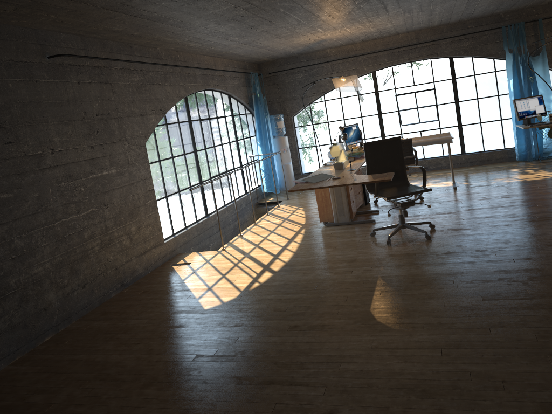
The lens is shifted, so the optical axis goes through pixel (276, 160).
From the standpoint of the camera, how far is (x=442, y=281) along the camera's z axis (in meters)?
3.63

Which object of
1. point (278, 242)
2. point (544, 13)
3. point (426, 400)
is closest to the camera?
point (426, 400)

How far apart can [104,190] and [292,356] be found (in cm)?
266

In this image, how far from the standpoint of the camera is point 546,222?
4.62 meters

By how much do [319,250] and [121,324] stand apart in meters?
2.07

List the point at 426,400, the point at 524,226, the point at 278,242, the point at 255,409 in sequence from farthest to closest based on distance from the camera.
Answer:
the point at 278,242, the point at 524,226, the point at 255,409, the point at 426,400

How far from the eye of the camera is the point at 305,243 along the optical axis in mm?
5294

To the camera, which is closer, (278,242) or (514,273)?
(514,273)

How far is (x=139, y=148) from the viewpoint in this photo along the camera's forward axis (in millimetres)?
5281

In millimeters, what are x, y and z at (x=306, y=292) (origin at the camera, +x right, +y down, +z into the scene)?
(251, 1067, 3855)

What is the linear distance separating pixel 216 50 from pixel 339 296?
4.40 m

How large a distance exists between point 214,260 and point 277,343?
2260 millimetres

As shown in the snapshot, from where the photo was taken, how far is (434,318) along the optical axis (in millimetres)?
3053

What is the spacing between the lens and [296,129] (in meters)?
31.6

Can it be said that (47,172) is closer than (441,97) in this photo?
Yes

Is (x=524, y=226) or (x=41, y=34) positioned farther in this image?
(x=524, y=226)

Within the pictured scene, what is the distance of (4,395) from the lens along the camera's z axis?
9.82 ft

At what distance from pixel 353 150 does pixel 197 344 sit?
11.8ft

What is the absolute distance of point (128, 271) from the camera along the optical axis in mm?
4824

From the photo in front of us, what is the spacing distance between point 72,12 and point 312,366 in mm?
3157

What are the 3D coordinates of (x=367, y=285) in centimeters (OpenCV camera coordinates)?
(73, 100, 378)

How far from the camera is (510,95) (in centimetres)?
800

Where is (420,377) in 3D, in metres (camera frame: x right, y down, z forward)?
(0.75, 1.12, 2.45)
